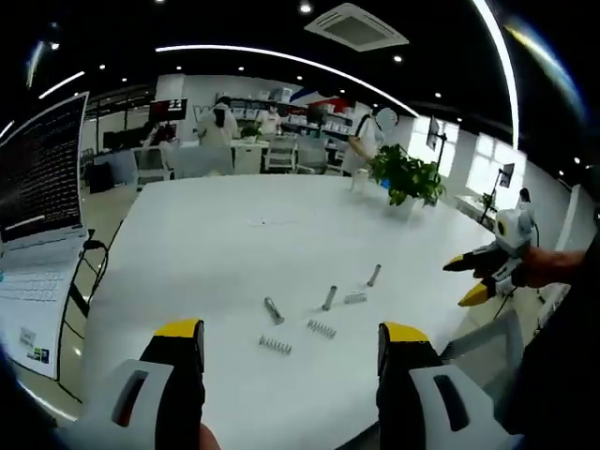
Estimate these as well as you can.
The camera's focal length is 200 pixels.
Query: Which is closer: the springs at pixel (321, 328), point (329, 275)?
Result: The springs at pixel (321, 328) is the nearer one.
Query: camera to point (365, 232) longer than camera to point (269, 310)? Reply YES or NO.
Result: YES
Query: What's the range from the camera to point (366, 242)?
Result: I'd estimate 61.5cm.
